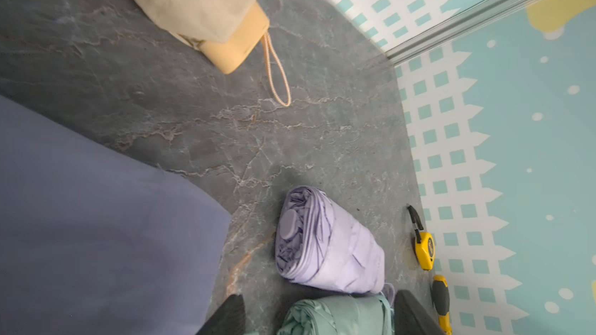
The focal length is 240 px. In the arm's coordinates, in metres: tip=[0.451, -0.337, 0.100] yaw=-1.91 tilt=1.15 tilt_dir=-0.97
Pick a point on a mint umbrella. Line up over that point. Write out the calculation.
Mint umbrella: at (335, 331)
Spot straight below the gripper: (205, 296)
Gap right in the picture ≈ 0.085 m
Gap up in the picture ≈ -0.026 m
Picture right, in the arm's axes = (cos(yaw), sin(yaw)) = (cos(-1.91), sin(-1.91)) = (-0.333, -0.943)
Picture up, in the arm's axes = (-sin(yaw), cos(yaw)) = (0.943, -0.333)
Move = gap right × picture right + gap up × picture up = 0.085 × (-0.333, -0.943) + (-0.026) × (0.943, -0.333) = (-0.053, -0.071) m
Target = tip + move = (0.451, -0.337) + (-0.053, -0.071) = (0.398, -0.408) m
Distance to move = √((-0.053)² + (-0.071)²) = 0.089 m
Lined up before moving (within 0.02 m)? 0.089 ≥ 0.02, so no
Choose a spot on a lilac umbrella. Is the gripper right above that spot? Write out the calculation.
Lilac umbrella: at (328, 252)
Spot straight below the gripper: (205, 296)
Gap right in the picture ≈ 0.075 m
Gap up in the picture ≈ 0.027 m
Picture right, in the arm's axes = (cos(yaw), sin(yaw)) = (cos(-1.91), sin(-1.91)) = (-0.333, -0.943)
Picture up, in the arm's axes = (-sin(yaw), cos(yaw)) = (0.943, -0.333)
Move = gap right × picture right + gap up × picture up = 0.075 × (-0.333, -0.943) + 0.027 × (0.943, -0.333) = (0.000, -0.080) m
Target = tip + move = (0.451, -0.337) + (0.000, -0.080) = (0.451, -0.417) m
Distance to move = √(0.000² + (-0.080)²) = 0.080 m
Lined up (within 0.02 m)? 0.080 ≥ 0.02, so no
